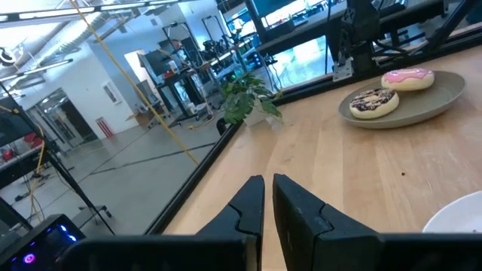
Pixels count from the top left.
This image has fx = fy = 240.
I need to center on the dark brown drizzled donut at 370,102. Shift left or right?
right
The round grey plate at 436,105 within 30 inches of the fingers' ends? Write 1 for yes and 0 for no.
1
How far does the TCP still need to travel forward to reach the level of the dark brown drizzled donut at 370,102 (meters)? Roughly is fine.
0.34 meters
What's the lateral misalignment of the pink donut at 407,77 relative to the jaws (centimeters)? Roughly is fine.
right by 28 centimeters
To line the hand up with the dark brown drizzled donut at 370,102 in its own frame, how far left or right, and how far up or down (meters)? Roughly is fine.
right by 0.22 meters; down by 0.03 meters
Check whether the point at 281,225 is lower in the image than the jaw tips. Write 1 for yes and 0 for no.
1
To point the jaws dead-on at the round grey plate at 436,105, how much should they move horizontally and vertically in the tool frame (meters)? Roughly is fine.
right by 0.29 meters; down by 0.03 meters
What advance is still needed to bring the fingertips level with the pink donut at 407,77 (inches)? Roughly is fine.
14 inches
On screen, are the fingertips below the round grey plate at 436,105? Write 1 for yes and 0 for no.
1
